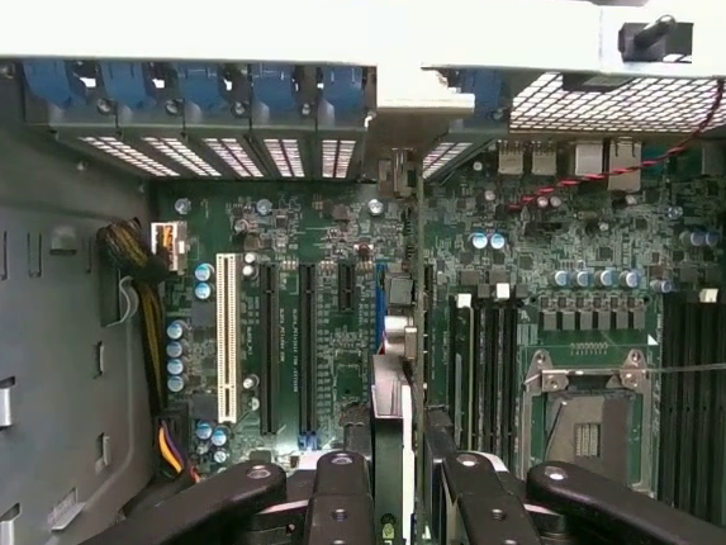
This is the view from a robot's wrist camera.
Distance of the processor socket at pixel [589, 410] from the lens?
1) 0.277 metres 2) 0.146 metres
1
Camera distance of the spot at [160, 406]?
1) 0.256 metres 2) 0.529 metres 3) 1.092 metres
1
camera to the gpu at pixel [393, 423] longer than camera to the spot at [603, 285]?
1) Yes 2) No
2
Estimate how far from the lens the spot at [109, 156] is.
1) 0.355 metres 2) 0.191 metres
2
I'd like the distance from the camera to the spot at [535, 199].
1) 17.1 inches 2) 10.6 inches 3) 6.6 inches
2
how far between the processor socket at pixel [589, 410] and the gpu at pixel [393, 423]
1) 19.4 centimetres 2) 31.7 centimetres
1
